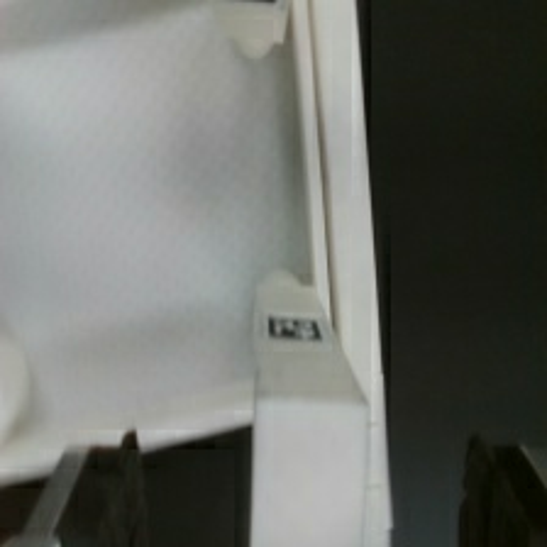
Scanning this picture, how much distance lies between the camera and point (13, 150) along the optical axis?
213 mm

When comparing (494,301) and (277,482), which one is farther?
(494,301)

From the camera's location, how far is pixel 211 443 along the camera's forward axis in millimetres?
235

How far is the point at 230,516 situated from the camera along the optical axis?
9.44 inches

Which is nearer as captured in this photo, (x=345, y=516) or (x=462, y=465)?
(x=345, y=516)

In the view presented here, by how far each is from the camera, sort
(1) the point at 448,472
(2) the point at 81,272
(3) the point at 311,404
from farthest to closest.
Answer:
(1) the point at 448,472 → (2) the point at 81,272 → (3) the point at 311,404

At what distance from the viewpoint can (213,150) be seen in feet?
0.72

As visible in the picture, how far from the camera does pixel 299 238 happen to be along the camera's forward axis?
225 millimetres

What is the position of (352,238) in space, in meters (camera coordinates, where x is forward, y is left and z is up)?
(0.202, -0.040, 0.009)

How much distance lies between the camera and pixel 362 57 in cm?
22.1

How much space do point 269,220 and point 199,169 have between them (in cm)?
4.4

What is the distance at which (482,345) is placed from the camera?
241 millimetres

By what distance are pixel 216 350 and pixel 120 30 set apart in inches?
4.44

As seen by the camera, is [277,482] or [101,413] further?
[101,413]

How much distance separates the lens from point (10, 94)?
0.21 meters

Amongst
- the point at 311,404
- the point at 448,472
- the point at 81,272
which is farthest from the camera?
the point at 448,472

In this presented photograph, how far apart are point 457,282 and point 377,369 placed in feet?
0.21

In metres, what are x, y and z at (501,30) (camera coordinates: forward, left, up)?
(0.225, -0.130, 0.078)

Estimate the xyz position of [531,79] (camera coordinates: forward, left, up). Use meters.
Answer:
(0.228, -0.150, 0.063)

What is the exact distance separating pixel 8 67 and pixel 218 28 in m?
0.11

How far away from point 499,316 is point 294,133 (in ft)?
0.47

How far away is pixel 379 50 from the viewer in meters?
0.22

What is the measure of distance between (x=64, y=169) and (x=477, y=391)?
25.7 centimetres
